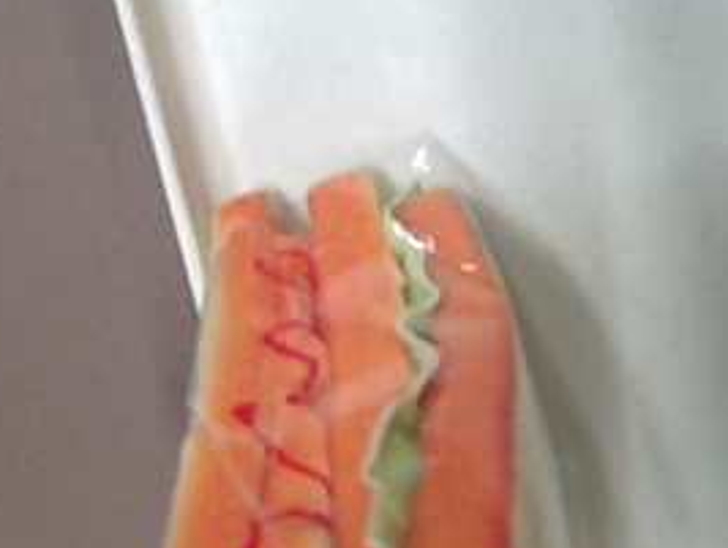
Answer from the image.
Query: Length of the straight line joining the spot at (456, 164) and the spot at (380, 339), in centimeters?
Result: 4.7 centimetres
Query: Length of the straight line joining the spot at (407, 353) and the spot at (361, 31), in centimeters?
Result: 6.5 centimetres
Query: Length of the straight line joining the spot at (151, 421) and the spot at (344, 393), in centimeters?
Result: 8.2 centimetres
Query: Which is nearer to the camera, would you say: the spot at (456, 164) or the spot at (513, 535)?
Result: the spot at (513, 535)
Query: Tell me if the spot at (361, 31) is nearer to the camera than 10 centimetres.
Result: nope
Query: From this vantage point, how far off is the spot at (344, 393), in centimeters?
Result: 15.4 centimetres
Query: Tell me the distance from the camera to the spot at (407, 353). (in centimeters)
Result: 15.9 centimetres
